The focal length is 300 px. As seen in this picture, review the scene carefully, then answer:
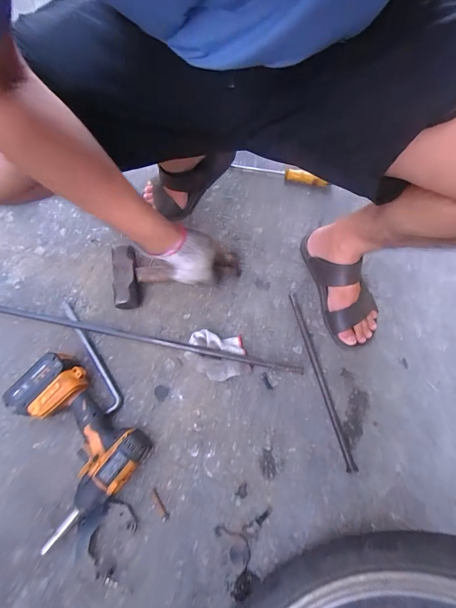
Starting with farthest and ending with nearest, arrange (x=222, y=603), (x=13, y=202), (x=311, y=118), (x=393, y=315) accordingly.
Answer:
(x=393, y=315)
(x=222, y=603)
(x=13, y=202)
(x=311, y=118)

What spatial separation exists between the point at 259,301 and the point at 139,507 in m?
0.424

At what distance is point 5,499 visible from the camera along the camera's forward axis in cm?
50.6

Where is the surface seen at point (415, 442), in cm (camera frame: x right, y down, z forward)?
(34.5, 25.6, 54.9)

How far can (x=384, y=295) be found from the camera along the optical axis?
636 millimetres

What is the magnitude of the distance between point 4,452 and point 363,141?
0.720 metres

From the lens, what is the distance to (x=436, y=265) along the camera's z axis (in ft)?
2.173

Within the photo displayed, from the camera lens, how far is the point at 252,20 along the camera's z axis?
0.253 m

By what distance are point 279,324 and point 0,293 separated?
57.1cm

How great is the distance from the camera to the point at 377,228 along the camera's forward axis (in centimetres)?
42.3

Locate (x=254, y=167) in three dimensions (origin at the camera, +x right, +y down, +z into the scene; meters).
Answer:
(0.066, -0.338, 0.739)

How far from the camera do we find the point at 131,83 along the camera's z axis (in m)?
0.440

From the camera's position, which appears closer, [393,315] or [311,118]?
[311,118]

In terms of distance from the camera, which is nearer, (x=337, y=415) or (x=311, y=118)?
(x=311, y=118)

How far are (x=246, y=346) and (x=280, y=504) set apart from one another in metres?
0.276

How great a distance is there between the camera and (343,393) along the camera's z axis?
569 millimetres

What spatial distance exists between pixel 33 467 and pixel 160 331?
31.7 centimetres

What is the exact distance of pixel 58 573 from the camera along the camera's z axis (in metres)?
0.475

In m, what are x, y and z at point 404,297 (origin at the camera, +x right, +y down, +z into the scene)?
(0.375, -0.013, 0.634)

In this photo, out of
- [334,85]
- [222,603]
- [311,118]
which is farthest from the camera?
[222,603]

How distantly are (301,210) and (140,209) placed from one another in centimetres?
43.5

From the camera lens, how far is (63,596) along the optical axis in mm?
466

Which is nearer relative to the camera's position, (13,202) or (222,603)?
(13,202)
